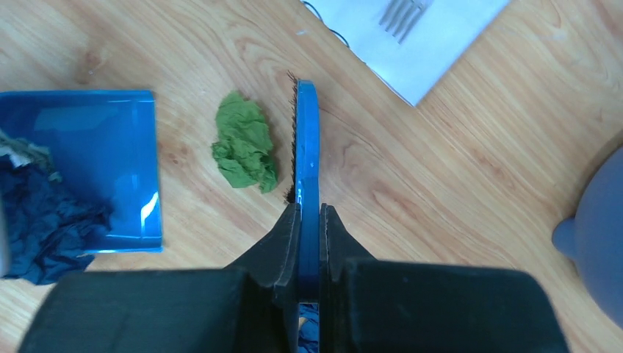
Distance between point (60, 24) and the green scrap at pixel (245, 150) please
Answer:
Approximately 16.0 cm.
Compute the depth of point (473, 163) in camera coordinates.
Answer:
Approximately 26.8 cm.
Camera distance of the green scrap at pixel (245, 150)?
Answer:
Approximately 23.6 cm.
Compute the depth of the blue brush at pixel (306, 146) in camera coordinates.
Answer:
Approximately 13.4 cm.
